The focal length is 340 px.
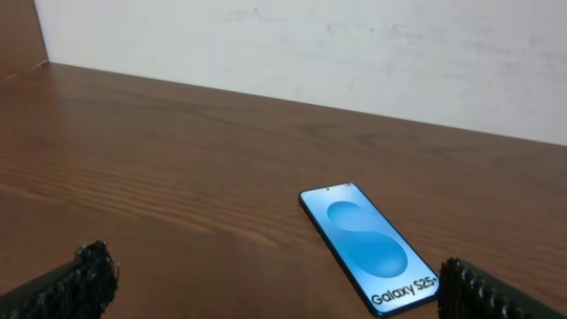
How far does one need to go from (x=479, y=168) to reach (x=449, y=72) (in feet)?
0.54

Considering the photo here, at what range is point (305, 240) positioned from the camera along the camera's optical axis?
13.07 inches

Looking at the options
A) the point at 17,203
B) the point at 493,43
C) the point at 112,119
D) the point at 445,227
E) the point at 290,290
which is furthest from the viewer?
the point at 493,43

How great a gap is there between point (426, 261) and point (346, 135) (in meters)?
0.24

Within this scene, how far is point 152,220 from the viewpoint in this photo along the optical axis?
0.33m

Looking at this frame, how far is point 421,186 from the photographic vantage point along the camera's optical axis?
437 mm

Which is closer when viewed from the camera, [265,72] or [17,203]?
[17,203]

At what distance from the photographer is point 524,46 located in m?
0.52

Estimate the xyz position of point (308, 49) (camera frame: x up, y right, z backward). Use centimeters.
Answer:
(18.2, 4.1, -56.4)

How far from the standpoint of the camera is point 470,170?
1.583 ft

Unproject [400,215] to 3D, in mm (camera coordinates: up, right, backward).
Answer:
(-62, 130, -381)

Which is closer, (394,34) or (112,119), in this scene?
(112,119)

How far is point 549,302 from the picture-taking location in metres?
0.30

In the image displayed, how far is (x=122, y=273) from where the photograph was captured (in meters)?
0.28

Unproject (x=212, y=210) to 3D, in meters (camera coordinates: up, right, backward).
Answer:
(-0.052, -0.074, -0.352)

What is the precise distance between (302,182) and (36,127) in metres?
0.36

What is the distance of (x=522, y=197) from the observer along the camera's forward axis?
0.44 meters

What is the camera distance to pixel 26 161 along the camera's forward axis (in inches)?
14.96

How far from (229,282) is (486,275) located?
0.23 metres

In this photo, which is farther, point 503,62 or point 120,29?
point 120,29

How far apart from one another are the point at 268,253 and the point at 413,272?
13.0 cm

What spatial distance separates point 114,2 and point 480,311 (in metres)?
0.66

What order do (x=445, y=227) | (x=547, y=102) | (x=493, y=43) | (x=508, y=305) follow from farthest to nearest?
(x=547, y=102), (x=493, y=43), (x=445, y=227), (x=508, y=305)
